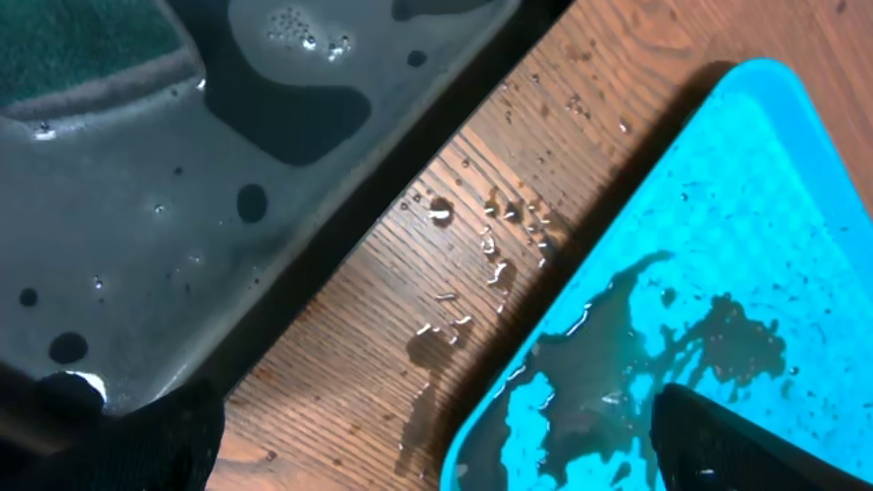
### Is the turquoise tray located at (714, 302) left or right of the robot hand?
right

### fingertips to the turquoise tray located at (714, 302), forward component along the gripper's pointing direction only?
15.1 cm

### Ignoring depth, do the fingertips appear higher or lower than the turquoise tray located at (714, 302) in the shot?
lower

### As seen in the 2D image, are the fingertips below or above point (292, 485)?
above

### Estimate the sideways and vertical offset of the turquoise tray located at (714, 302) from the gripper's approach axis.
16.5 cm to the right, then 7.2 cm down

